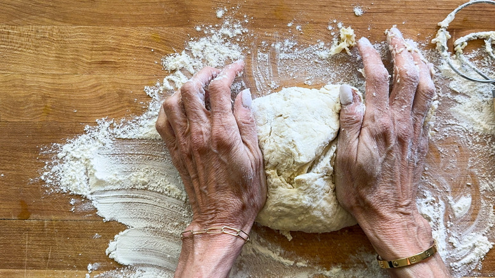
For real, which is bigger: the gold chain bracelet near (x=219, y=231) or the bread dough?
bread dough
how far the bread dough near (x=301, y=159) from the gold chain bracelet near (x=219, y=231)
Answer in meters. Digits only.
0.105
